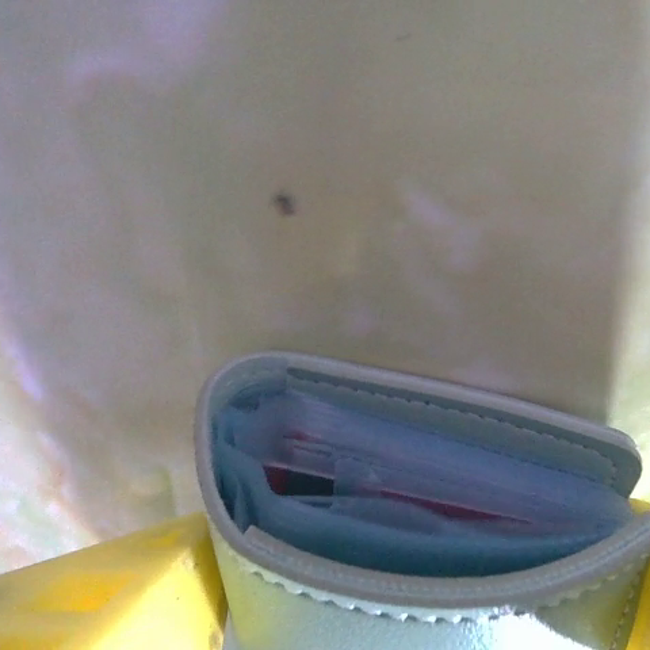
How far should the fingers shift up or down, in the wrist frame, to be in line with the credit cards at (429, 466), in mm? -> 19 up
